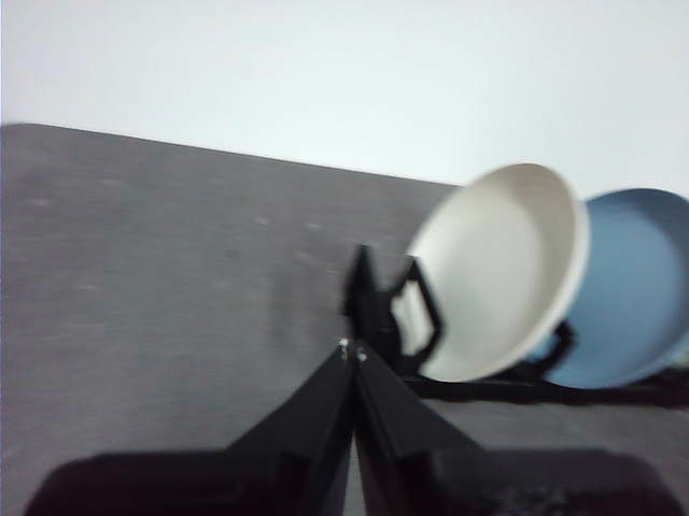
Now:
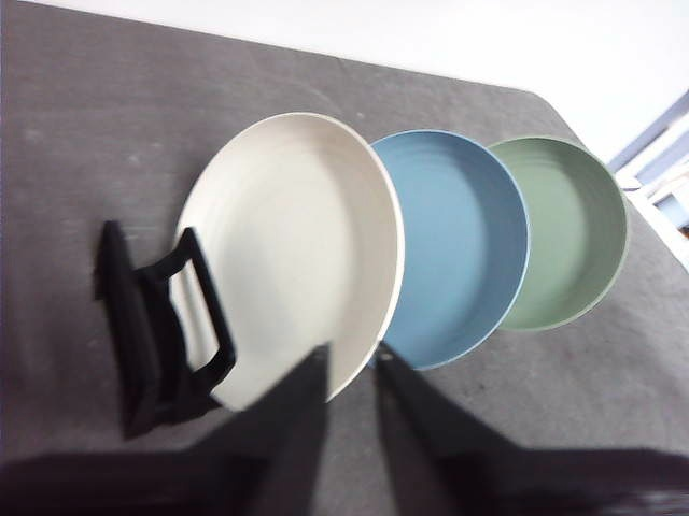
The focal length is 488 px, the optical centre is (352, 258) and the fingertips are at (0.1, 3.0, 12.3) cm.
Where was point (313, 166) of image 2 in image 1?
[518, 208]
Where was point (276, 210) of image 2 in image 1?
[484, 243]
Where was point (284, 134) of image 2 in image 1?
[499, 185]
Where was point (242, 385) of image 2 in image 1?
[445, 372]
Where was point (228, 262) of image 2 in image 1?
[445, 281]
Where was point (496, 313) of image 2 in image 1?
out of view
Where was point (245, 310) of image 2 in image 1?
[453, 318]
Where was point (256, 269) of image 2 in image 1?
[465, 289]
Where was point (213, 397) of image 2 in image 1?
[420, 374]
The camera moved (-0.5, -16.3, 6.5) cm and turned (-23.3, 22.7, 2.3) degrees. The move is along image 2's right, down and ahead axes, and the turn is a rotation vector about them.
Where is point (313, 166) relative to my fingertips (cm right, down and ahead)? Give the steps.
Match in image 1: (518, 208)
Lens distortion: small
Without the rotation = (518, 208) rotated by (23.3, -22.7, -2.3) degrees = (318, -11)
Parallax in y = -11 - 166 = -177 px
Pixels from centre = -11 - 258 = -269 px
Depth = (focal length * move down - pixels from centre * move ahead) / parallax = (488 * (-16.3) - (-269) * 6.5) / (-177) = (-7954.4 - (-1748.5)) / (-177) = -6205.9 / (-177) = 35.1 cm
Right of the camera = (x - centre x) * depth / focal length = (313 - 352) * 35.1 / 488 = -2.8 cm
Down from the camera = (y - centre y) * depth / focal length = (166 - 258) * 35.1 / 488 = -6.6 cm
From the fingertips = (right, down, depth) - fingertips = (-2.8, -6.6, 35.1) - (0.1, 3.0, 12.3) = (-2.9, -9.6, 22.8) cm
Between the fingers? no
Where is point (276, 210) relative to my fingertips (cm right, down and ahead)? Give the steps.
Match in image 1: (484, 243)
Lens distortion: small
Without the rotation = (484, 243) rotated by (23.3, -22.7, -2.3) degrees = (283, 29)
Parallax in y = 29 - 210 = -181 px
Pixels from centre = 29 - 258 = -229 px
Depth = (focal length * move down - pixels from centre * move ahead) / parallax = (488 * (-16.3) - (-229) * 6.5) / (-181) = (-7954.4 - (-1488.5)) / (-181) = -6465.9 / (-181) = 35.7 cm
Right of the camera = (x - centre x) * depth / focal length = (276 - 352) * 35.7 / 488 = -5.6 cm
Down from the camera = (y - centre y) * depth / focal length = (210 - 258) * 35.7 / 488 = -3.5 cm
From the fingertips = (right, down, depth) - fingertips = (-5.6, -3.5, 35.7) - (0.1, 3.0, 12.3) = (-5.7, -6.5, 23.4) cm
Between the fingers? no
